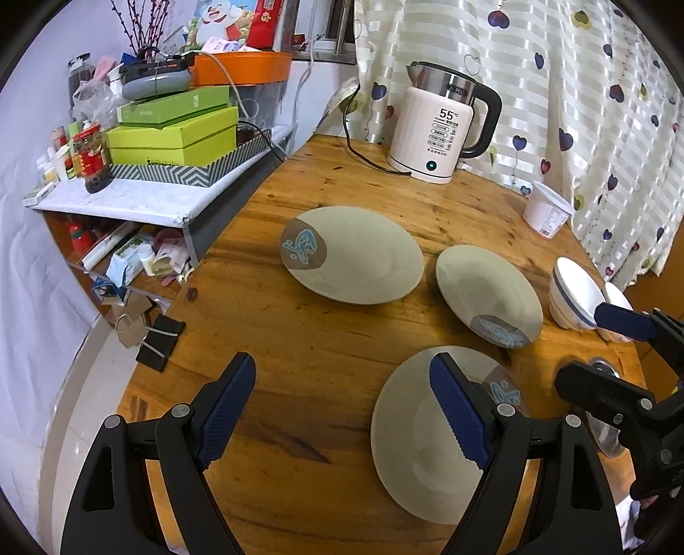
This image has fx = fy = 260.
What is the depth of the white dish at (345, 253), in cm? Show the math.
True size: about 14.8 cm
Opposite edges: (280, 242), (423, 267)
Size in the image = sqrt((423 - 280)^2 + (267 - 242)^2) = 145 px
Distance from the camera = focal length * true size / size in the image = 260 * 14.8 / 145 = 26.5 cm
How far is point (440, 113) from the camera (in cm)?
36.9
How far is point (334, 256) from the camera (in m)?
0.269
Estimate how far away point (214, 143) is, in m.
0.368
